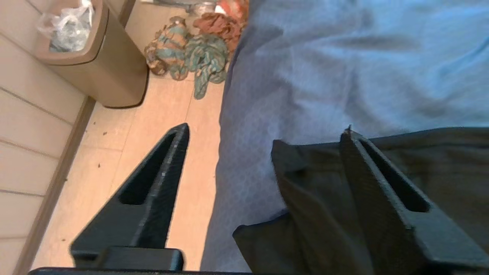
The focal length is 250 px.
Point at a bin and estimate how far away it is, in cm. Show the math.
Position in the image: (96, 65)
Edges: (67, 81), (131, 39)
Apparent size = sqrt((131 - 67)^2 + (81 - 39)^2) = 77 px
Physical size: about 24.6 cm
Distance = focal length * physical size / apparent size = 250 * 24.6 / 77 = 79.9 cm
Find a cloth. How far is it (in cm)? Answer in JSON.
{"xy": [313, 198], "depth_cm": 18.5}
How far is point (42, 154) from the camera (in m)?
0.805
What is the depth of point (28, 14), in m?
0.713
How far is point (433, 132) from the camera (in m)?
0.190
